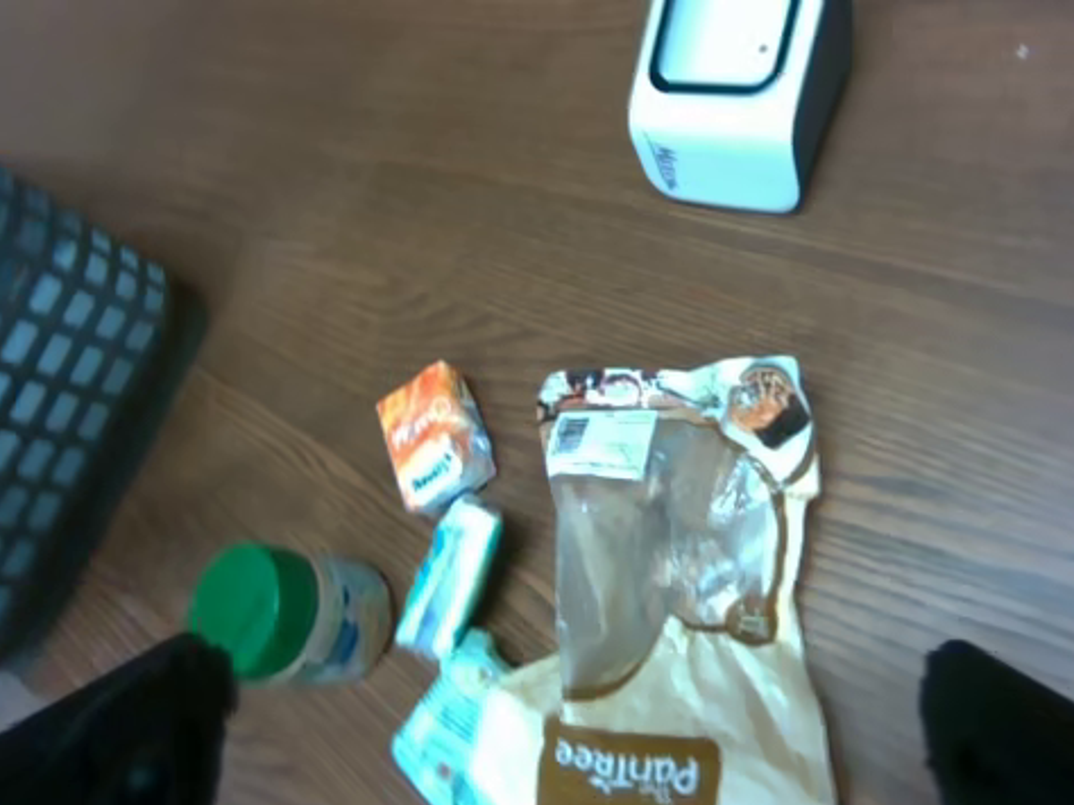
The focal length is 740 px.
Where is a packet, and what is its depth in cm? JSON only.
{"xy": [438, 441], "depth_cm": 40.4}
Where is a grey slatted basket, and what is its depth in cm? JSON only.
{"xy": [35, 327], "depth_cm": 48.1}
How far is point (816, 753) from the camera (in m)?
0.278
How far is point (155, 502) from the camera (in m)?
0.555
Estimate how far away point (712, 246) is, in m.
0.399
